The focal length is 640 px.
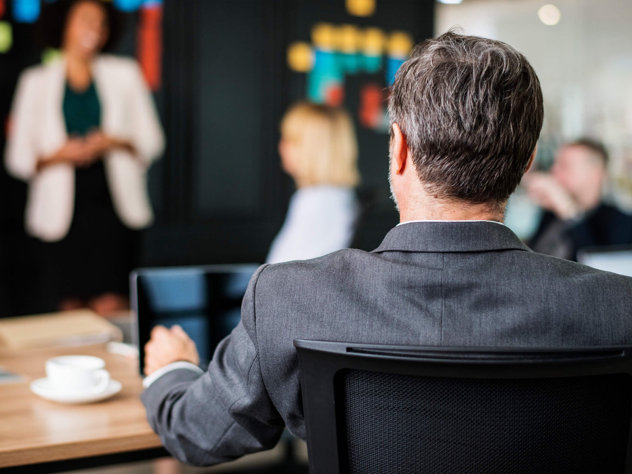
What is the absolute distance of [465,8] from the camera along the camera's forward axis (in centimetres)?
536

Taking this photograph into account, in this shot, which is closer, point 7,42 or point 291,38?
point 7,42

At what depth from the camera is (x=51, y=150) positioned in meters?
3.90

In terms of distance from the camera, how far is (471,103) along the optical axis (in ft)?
2.75

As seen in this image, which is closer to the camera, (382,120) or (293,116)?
(293,116)

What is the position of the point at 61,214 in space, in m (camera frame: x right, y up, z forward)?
(-1.58, 0.14, 4.00)

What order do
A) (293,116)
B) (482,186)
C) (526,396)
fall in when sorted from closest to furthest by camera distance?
1. (526,396)
2. (482,186)
3. (293,116)

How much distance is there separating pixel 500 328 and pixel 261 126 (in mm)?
4220

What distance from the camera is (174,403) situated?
104cm

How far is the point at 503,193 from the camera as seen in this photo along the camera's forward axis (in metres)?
0.89

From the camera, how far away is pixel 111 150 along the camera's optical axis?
162 inches

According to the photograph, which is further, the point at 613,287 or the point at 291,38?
the point at 291,38

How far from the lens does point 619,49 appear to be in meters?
5.11

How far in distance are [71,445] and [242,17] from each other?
4095 millimetres

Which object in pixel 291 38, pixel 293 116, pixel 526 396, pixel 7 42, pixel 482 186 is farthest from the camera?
pixel 291 38

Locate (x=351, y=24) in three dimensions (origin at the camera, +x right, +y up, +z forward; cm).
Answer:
(29, 172, 517)

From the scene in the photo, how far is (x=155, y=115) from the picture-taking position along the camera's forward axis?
14.3 feet

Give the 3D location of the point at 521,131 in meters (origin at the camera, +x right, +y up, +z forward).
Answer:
(0.28, 0.14, 0.86)

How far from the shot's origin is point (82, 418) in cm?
120

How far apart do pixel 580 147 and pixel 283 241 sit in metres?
1.58

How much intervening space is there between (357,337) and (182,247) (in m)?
3.91

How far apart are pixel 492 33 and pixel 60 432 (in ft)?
16.4

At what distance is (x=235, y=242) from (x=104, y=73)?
1499mm
